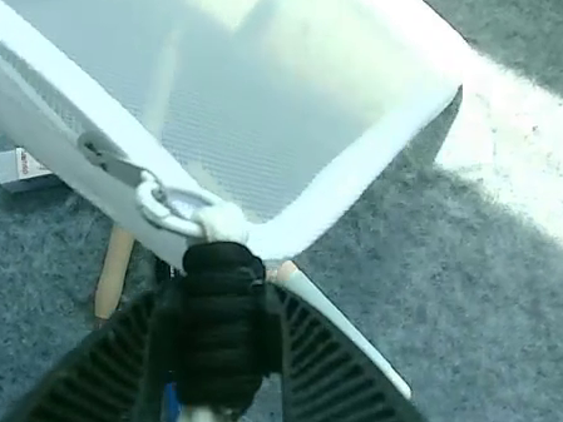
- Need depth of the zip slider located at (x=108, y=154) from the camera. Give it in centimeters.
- 13.6cm
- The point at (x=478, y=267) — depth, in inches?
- 10.5in
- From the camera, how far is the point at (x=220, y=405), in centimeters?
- 11.5cm
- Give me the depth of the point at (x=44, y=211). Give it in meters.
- 0.261m
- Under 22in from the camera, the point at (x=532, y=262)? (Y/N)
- Y
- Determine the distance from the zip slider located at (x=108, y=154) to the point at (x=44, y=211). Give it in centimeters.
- 14.3cm
